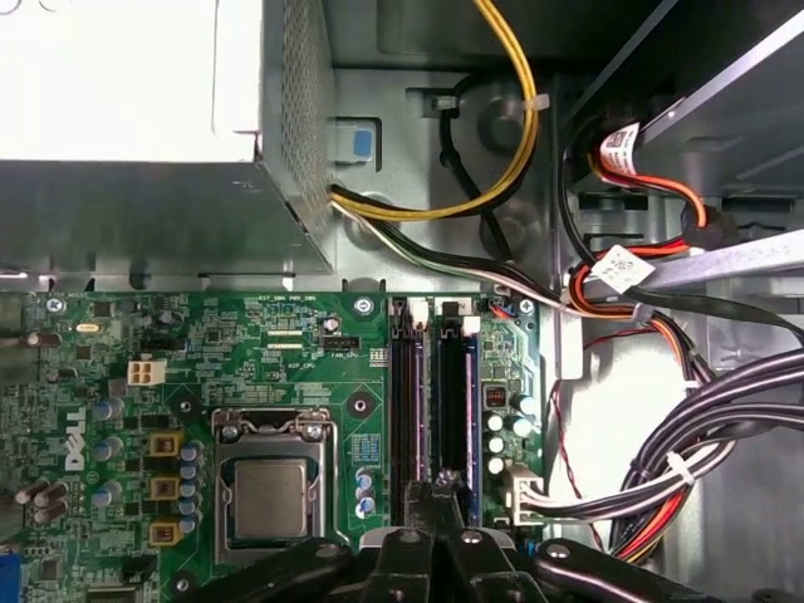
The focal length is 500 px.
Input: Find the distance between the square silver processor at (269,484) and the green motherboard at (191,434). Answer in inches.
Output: ~1.6 inches
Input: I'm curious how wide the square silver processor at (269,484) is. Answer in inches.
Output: ~1.2 inches
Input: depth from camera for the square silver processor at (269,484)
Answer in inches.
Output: ~8.2 inches
